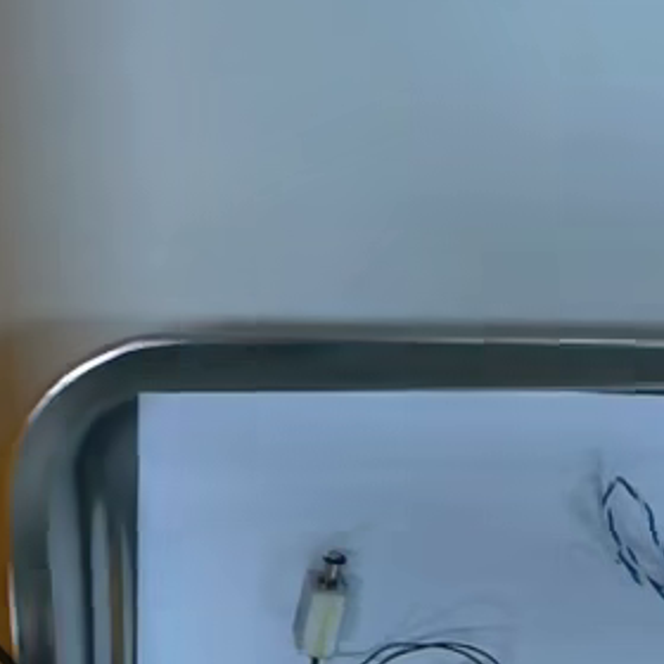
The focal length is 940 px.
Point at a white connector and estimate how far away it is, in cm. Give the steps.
Position in the image: (321, 613)
Edges: (309, 658), (336, 552)
Size in pixels = sqrt((336 - 309)^2 + (658 - 552)^2) = 109 px
Actual size ≈ 3.0 cm
Depth = focal length * actual size / size in pixels = 940 * 3.0 / 109 = 25.9 cm
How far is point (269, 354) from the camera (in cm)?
20.5
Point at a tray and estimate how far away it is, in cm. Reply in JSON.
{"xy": [74, 477], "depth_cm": 22.1}
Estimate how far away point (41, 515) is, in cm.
21.1
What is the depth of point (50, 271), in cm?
22.1
